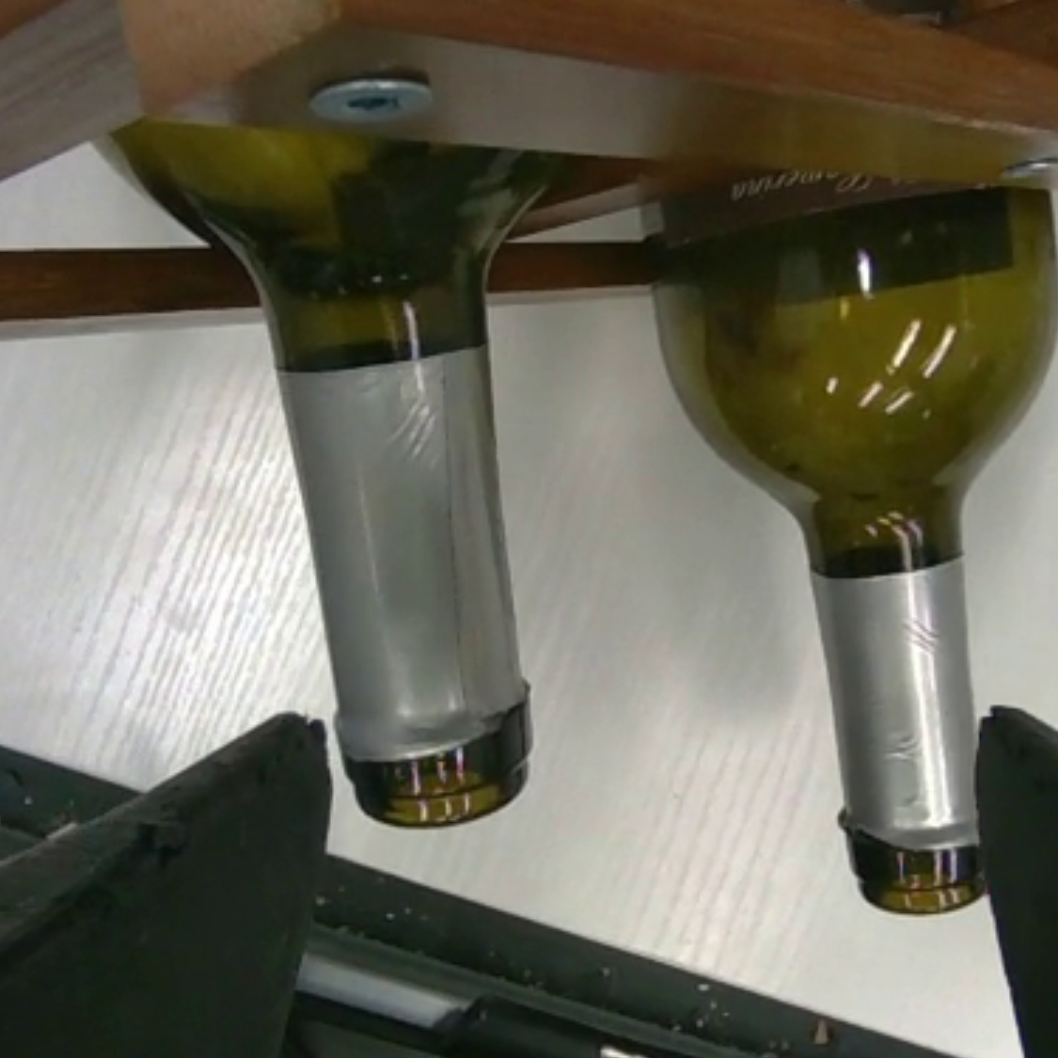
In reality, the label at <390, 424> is 2.6 centimeters wide.
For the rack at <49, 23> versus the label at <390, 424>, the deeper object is the label.
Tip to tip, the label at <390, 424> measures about 5.4 centimeters.
